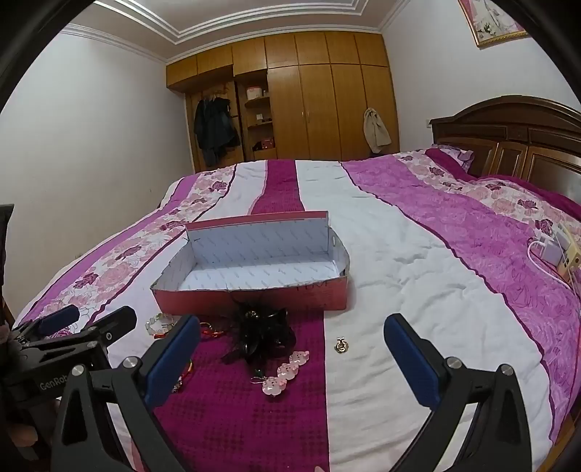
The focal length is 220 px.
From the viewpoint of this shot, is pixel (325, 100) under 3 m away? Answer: Yes.
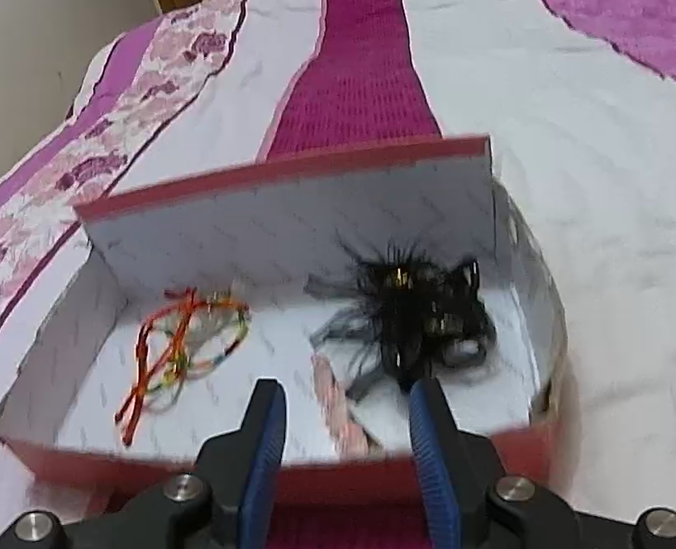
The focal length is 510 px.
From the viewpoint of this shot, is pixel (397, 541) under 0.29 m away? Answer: Yes.
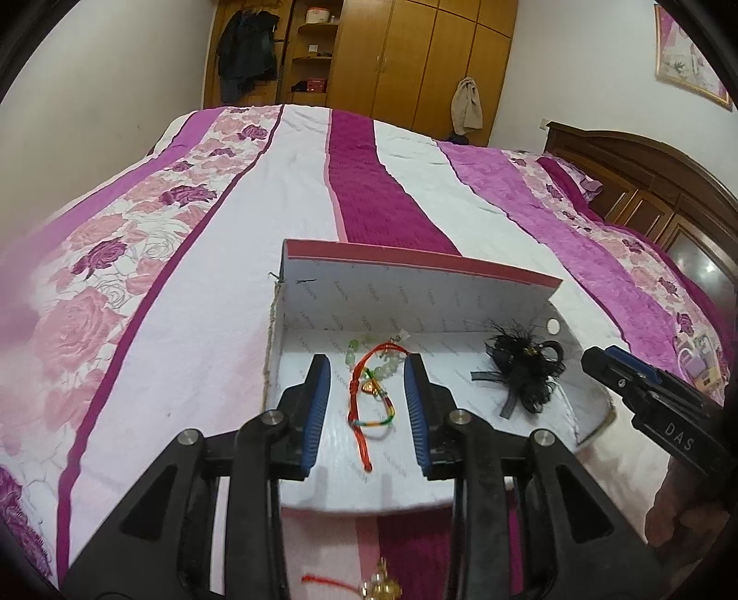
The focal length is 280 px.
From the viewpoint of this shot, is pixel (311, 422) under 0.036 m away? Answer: No.
